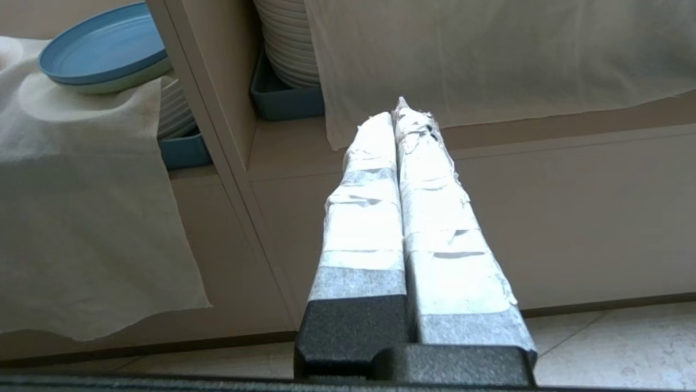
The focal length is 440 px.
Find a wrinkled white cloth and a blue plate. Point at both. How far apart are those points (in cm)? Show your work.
Wrinkled white cloth: pixel (57, 256), depth: about 52.0 cm
Blue plate: pixel (112, 45), depth: about 56.7 cm
Gap across the image: about 26.5 cm
Depth gap = 56.7 - 52.0 = 4.7 cm
Total distance = sqrt(gap across the image^2 + depth gap^2) = sqrt(26.5^2 + 4.7^2) = 26.9 cm
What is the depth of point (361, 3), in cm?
44.9
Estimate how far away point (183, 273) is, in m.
0.56
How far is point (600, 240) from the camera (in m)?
0.58
